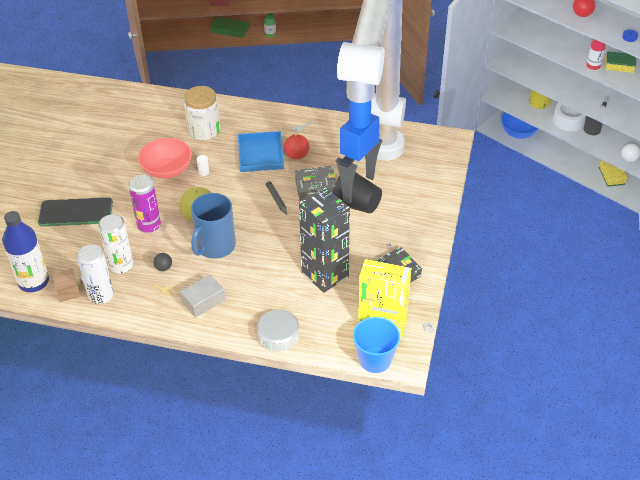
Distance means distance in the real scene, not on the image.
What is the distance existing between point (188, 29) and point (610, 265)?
1.866 m

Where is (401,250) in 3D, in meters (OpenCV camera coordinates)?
(0.173, 0.022, 2.148)

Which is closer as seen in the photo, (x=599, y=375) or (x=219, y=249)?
(x=219, y=249)

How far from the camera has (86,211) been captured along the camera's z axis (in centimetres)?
226.5

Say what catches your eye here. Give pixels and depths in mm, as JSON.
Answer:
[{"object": "box", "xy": [384, 292], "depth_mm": 1940}, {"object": "block", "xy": [202, 296], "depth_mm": 2057}]

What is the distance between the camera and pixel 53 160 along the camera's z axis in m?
2.392

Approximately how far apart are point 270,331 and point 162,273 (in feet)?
0.990

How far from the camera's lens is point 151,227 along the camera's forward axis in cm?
221.5

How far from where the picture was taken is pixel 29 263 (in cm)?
205.7

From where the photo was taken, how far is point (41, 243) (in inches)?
87.08

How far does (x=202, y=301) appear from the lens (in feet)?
6.723

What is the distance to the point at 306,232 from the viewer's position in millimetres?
2031

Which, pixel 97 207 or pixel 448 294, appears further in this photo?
pixel 448 294

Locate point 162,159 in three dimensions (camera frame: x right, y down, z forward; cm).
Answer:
(-37.1, -19.0, 238.4)

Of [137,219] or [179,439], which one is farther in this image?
[179,439]

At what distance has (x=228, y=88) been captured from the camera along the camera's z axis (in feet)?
12.183

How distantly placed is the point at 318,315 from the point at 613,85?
57.27 inches

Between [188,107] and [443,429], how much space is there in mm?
1100
